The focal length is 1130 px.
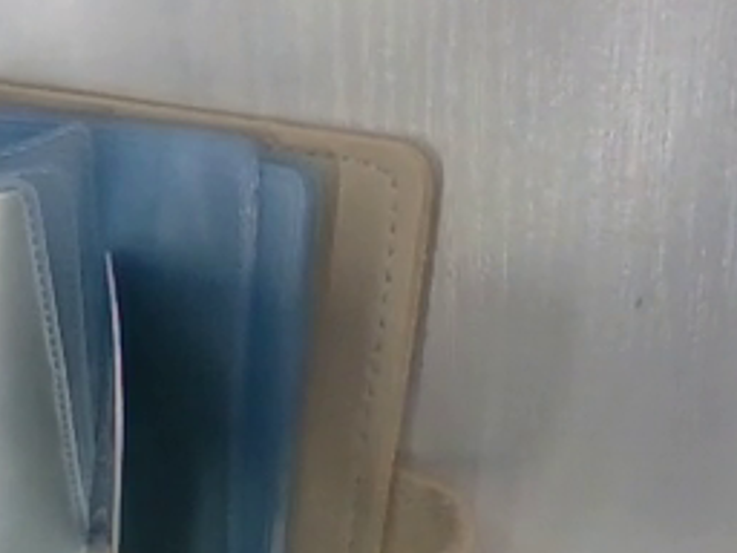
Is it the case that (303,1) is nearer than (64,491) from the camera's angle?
Yes

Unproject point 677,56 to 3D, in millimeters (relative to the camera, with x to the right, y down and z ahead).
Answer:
(29, -21, 121)

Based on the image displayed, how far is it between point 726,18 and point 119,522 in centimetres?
10.3

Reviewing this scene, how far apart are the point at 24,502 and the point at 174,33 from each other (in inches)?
2.75

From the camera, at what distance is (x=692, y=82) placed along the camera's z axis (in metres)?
0.121

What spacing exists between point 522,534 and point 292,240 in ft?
0.148

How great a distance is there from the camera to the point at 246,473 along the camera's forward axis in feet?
0.494

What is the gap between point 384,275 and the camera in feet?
0.461

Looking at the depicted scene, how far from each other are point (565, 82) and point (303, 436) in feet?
0.177

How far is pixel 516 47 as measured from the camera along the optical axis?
128 millimetres

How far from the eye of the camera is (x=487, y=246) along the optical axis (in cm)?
13.4

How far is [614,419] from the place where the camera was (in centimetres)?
13.1

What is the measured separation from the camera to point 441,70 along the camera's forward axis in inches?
5.23

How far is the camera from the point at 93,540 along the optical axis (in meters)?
0.169

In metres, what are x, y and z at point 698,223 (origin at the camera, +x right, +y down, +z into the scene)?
(0.032, -0.005, 0.123)

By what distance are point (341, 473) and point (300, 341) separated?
1.9 centimetres

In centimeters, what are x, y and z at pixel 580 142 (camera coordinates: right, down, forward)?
(2.1, -1.3, 12.7)

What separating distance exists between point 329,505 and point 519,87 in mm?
57

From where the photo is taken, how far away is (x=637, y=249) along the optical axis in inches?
4.98
